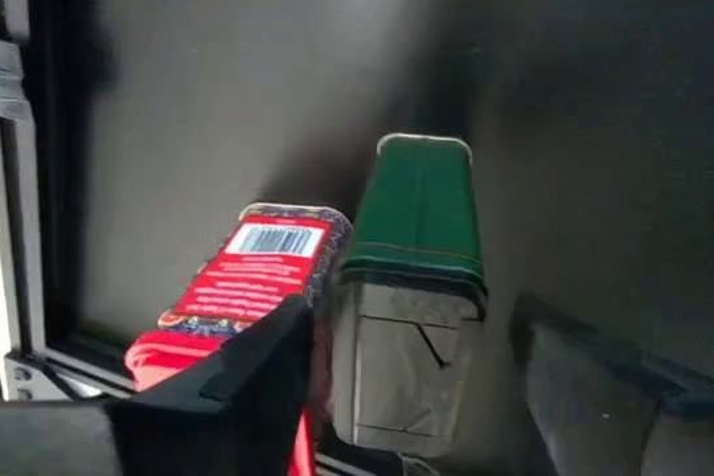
Tell me the width of the green-topped tin @ (414, 291) in the real world. (in cm) Format: JSON -> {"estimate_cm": 3.1}
Measure longest side of the green-topped tin @ (414, 291). (in cm) Format: JSON -> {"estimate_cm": 10.1}
Say which is nearer to the lens: the green-topped tin @ (414, 291) or the red box @ (254, 270). Format: JSON -> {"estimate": "green-topped tin"}
